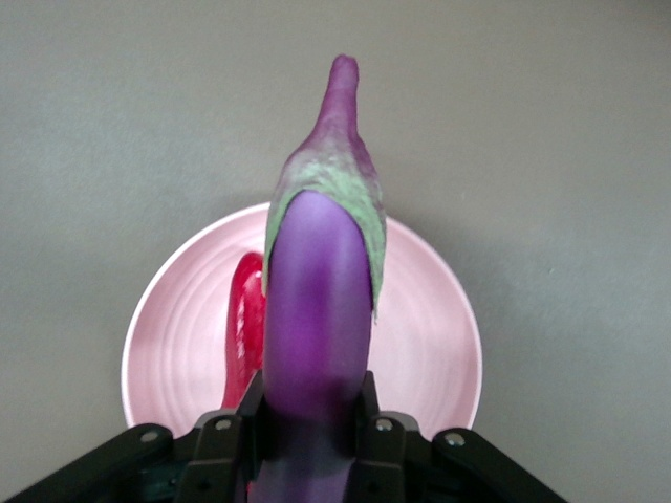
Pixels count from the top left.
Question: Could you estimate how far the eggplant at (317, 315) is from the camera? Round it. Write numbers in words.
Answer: Four inches

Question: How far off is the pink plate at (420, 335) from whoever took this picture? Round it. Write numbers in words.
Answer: Ten inches

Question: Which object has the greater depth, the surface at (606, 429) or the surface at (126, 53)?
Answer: The surface at (606, 429)

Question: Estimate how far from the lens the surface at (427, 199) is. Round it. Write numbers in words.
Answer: Ten inches

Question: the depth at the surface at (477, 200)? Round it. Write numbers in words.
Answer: Ten inches

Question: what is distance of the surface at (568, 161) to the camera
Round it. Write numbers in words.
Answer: Ten inches

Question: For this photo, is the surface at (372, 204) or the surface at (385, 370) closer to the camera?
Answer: The surface at (372, 204)

